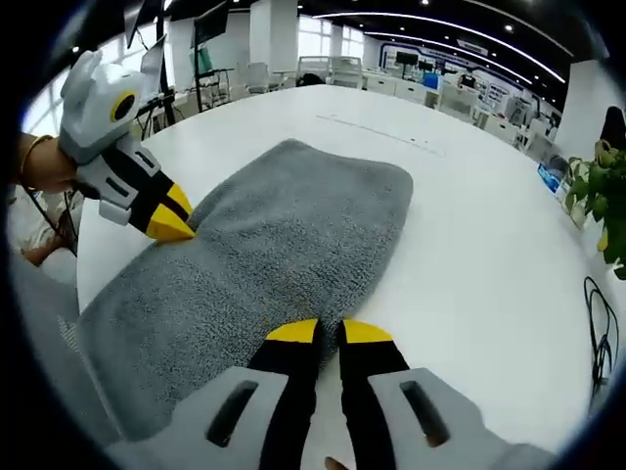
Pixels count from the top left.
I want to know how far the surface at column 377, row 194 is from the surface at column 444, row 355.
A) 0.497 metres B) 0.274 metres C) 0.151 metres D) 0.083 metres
C
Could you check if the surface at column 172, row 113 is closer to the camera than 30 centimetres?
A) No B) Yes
A
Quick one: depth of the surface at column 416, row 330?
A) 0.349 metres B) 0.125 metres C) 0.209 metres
B
